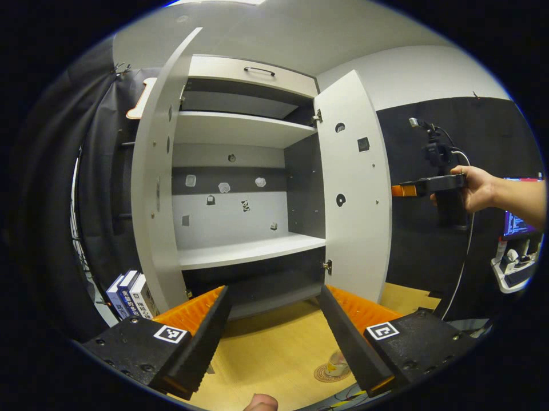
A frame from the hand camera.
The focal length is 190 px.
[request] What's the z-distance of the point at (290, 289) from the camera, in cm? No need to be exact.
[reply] About 56 centimeters.
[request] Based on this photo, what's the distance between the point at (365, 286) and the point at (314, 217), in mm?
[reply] About 322 millimeters.
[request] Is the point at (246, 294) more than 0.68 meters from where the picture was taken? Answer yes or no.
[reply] No.
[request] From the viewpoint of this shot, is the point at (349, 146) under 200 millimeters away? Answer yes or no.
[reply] No.
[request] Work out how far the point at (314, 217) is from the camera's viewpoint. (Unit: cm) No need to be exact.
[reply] About 64 centimeters.
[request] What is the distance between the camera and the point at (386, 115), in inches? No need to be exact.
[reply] About 46 inches.
